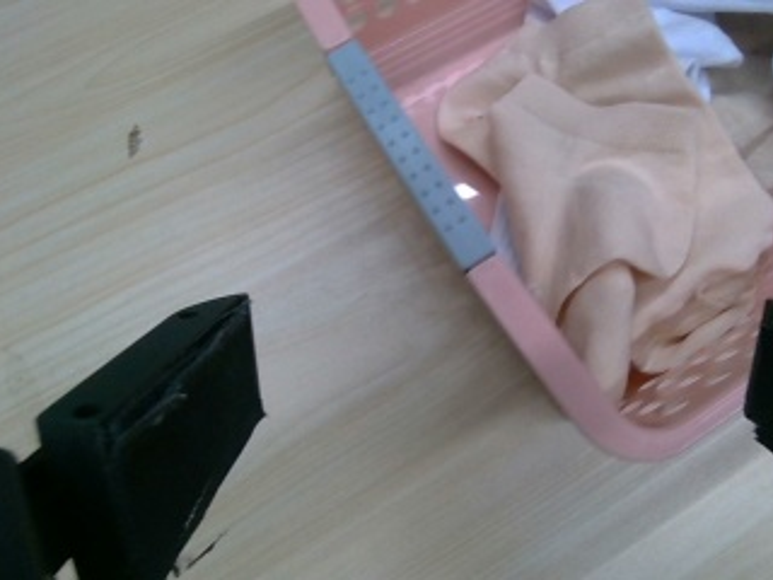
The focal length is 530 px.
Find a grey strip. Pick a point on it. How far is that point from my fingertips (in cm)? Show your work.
Where the fingertips would meet: at (498, 325), depth: about 11.4 cm
Grey strip: at (421, 170), depth: about 14.4 cm
Ahead = object depth - fingertip depth = 14.4 - 11.4 = 3.0 cm
Right of the fingertips: about -1.9 cm
Down from the fingertips: about -4.0 cm
Straight-line distance = sqrt(ahead^2 + right^2 + down^2) = sqrt(3.0^2 + (-1.9)^2 + (-4.0)^2) = 5.3 cm
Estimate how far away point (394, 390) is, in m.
0.212
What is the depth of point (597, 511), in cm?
20.1
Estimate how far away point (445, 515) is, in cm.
20.1
